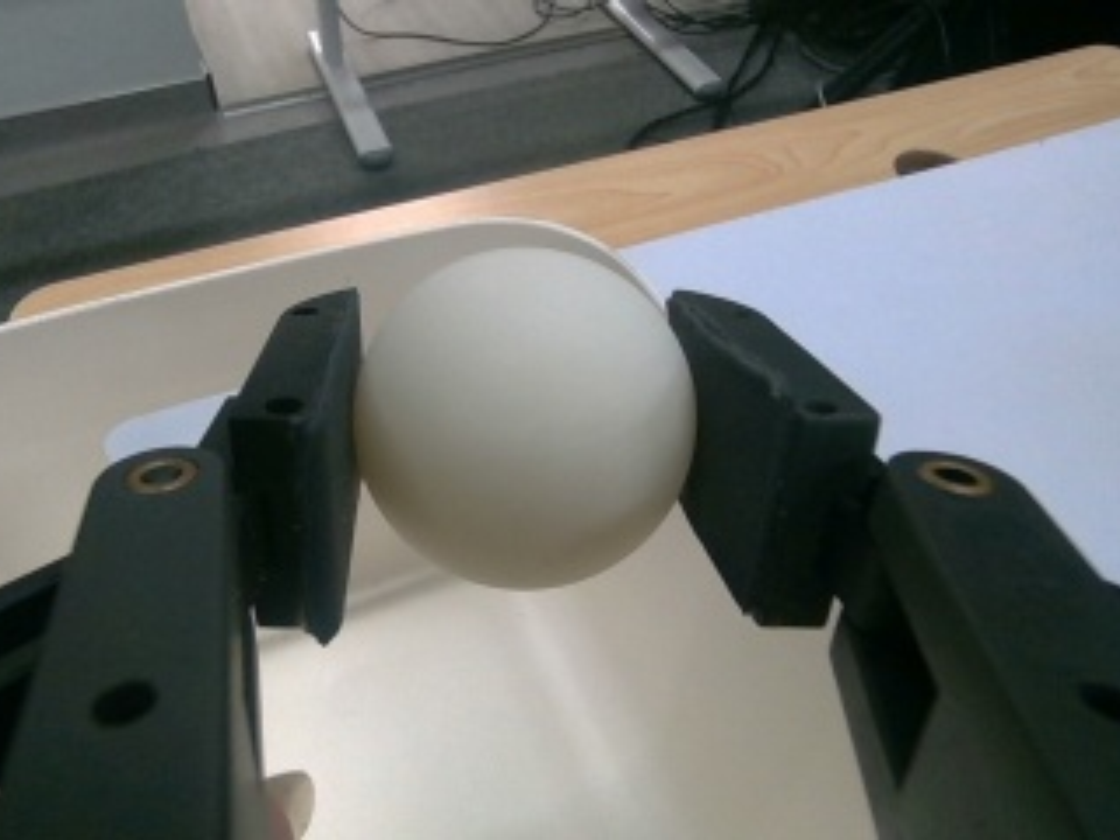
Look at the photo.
For a two-finger grasp, how wide is the white ball seen at [523, 418]? Tell me briefly.
Answer: In reality, the white ball seen at [523, 418] is 4.5 centimetres wide.
